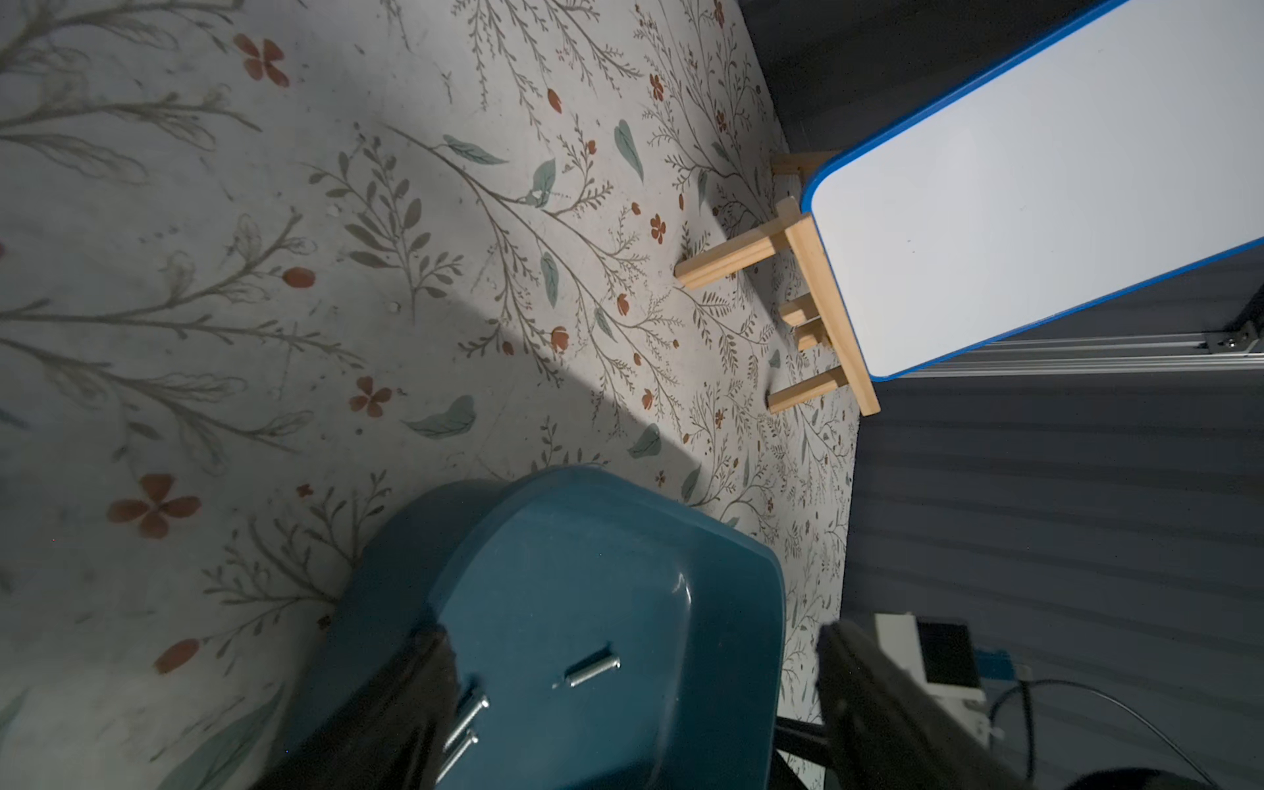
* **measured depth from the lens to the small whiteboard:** 230 mm
